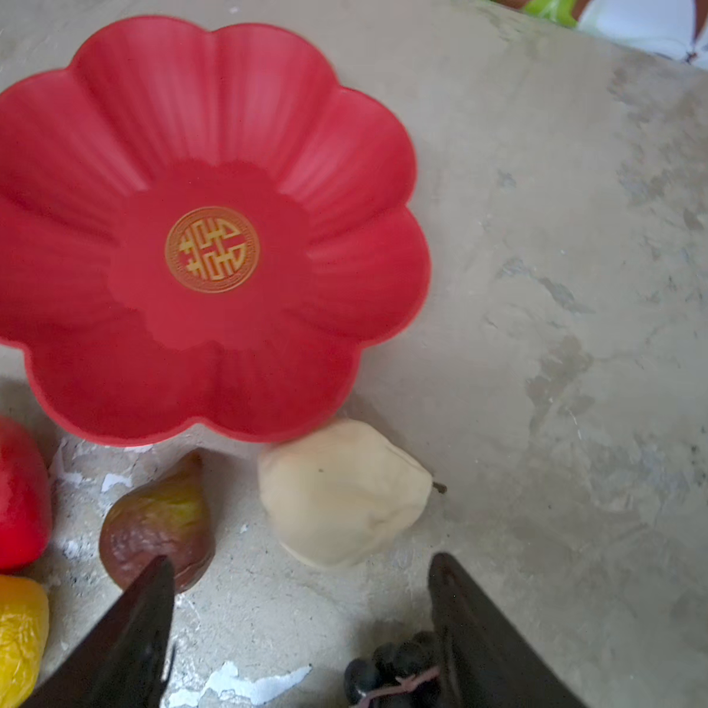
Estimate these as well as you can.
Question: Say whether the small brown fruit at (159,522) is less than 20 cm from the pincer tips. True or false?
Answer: true

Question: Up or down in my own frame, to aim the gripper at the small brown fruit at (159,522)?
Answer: down

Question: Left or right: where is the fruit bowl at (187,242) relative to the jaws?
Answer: left

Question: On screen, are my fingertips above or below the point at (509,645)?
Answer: above

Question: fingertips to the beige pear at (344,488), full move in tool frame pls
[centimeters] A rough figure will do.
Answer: right 2 cm, then down 4 cm, then forward 7 cm

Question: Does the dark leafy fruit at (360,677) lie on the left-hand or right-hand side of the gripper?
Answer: right

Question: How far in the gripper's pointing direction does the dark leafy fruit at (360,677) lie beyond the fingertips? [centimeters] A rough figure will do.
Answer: 4 cm

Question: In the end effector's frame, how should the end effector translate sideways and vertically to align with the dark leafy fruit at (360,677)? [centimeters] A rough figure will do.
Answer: right 3 cm, then down 12 cm

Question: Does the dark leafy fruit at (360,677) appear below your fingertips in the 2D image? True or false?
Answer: true

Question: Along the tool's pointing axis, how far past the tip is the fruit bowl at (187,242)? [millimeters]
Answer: 203 mm

